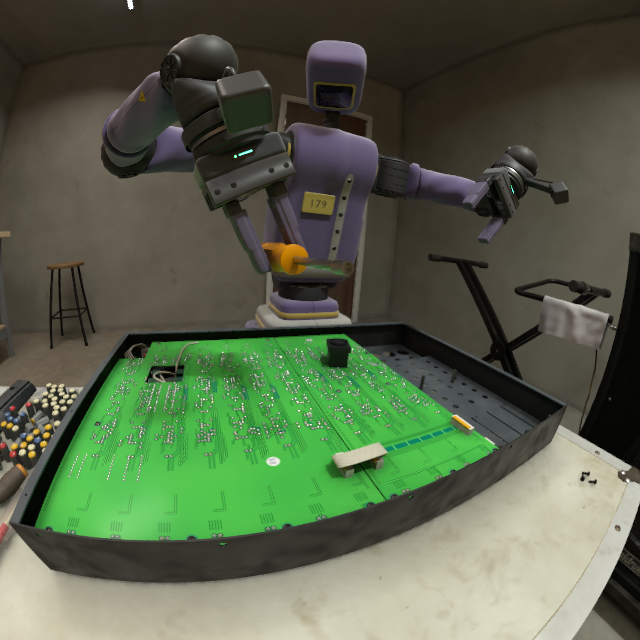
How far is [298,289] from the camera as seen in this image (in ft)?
2.069

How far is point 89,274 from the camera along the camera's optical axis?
1827 millimetres

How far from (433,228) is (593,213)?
4.700 feet

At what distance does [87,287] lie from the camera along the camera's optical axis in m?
1.844

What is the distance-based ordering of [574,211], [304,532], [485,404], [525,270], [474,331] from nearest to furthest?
[304,532], [485,404], [574,211], [525,270], [474,331]

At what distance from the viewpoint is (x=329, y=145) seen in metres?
0.468

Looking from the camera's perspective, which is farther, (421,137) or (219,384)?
(421,137)

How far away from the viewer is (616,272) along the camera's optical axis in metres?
0.973

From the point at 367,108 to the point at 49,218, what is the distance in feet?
10.186

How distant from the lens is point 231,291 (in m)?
2.372

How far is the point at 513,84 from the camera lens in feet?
4.208

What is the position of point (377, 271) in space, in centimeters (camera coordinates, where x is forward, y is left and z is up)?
(288.9, -58.7, 49.5)

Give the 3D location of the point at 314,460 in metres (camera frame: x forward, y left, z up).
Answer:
(0.184, 0.004, -0.097)

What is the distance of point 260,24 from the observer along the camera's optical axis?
1408 millimetres

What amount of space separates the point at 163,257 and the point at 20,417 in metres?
2.200

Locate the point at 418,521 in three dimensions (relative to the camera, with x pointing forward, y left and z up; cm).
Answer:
(15.9, -6.8, -14.0)

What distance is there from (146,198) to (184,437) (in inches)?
92.96

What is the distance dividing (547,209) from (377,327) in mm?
1746

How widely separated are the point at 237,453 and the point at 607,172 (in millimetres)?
2061

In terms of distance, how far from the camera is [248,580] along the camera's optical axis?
118 millimetres

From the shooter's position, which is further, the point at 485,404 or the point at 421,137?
the point at 421,137

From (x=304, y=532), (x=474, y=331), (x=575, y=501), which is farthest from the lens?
(x=474, y=331)

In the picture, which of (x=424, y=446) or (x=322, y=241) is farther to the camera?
(x=322, y=241)
